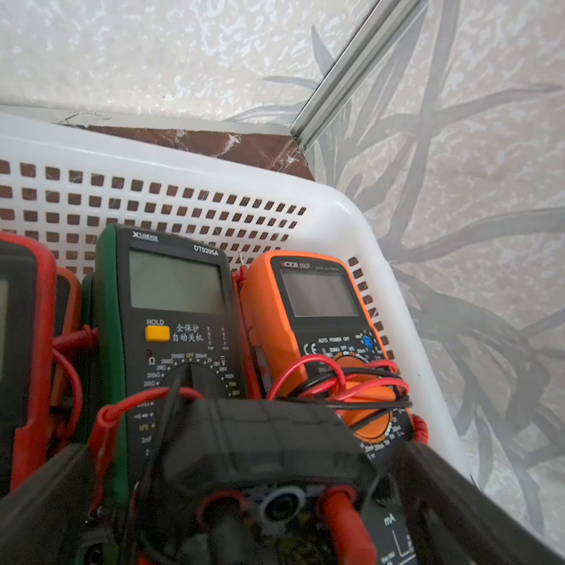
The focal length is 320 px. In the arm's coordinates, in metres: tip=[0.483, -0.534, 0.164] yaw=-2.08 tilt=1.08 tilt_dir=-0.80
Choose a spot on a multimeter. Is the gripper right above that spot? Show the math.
Multimeter: at (264, 436)
Spot straight below the gripper: (244, 460)
Error right in the image ≈ 0.001 m
Error up in the image ≈ 0.005 m
Image right, in the arm's axes = (cos(yaw), sin(yaw)) = (cos(-2.08), sin(-2.08)) = (-0.487, -0.873)
Image up, in the arm's axes = (-sin(yaw), cos(yaw)) = (0.873, -0.487)
Move = error right × image right + error up × image up = 0.001 × (-0.487, -0.873) + 0.005 × (0.873, -0.487) = (0.004, -0.003) m
New position = tip + move = (0.483, -0.534) + (0.004, -0.003) = (0.487, -0.537) m
Length of the move = √(0.004² + (-0.003)²) = 0.005 m
Lined up (within 0.02 m)? 0.005 < 0.02, so yes
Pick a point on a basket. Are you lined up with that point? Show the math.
Basket: at (342, 215)
Spot straight below the gripper: (244, 460)
Error right in the image ≈ 0.111 m
Error up in the image ≈ 0.168 m
Image right, in the arm's axes = (cos(yaw), sin(yaw)) = (cos(-2.08), sin(-2.08)) = (-0.487, -0.873)
Image up, in the arm's axes = (-sin(yaw), cos(yaw)) = (0.873, -0.487)
Move = error right × image right + error up × image up = 0.111 × (-0.487, -0.873) + 0.168 × (0.873, -0.487) = (0.093, -0.179) m
New position = tip + move = (0.483, -0.534) + (0.093, -0.179) = (0.576, -0.713) m
Length of the move = √(0.093² + (-0.179)²) = 0.202 m
Lined up (within 0.02 m)? 0.202 ≥ 0.02, so no
